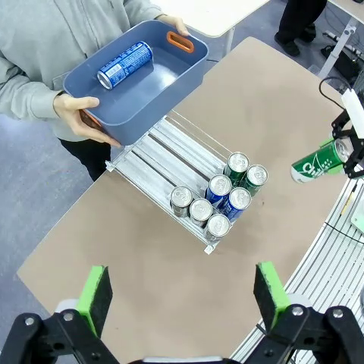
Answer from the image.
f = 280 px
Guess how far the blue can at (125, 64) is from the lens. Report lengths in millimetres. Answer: 563 millimetres.
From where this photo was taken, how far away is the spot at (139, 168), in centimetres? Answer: 77.1 centimetres.
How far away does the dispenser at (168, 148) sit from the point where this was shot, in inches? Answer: 31.3 inches.
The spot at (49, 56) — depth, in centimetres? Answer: 50.9 centimetres.
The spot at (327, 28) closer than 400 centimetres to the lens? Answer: Yes.
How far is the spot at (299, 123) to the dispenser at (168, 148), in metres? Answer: 0.447 metres.
